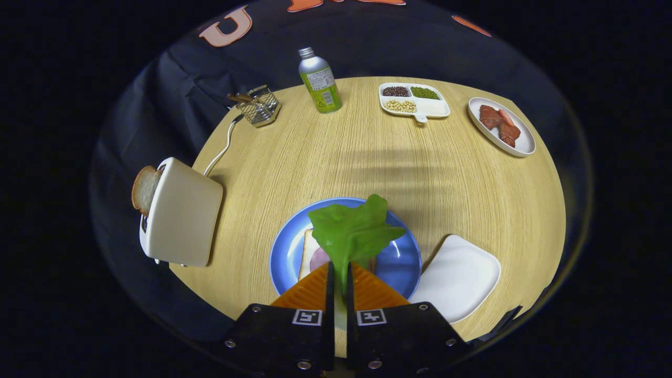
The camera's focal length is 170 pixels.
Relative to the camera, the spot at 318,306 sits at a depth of 7.8 centimetres.
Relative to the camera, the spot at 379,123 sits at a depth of 32.5 centimetres.
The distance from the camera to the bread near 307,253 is 22.5 centimetres.
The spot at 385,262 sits 21.4 centimetres from the camera.
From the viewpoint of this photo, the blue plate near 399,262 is 20.7 centimetres away.
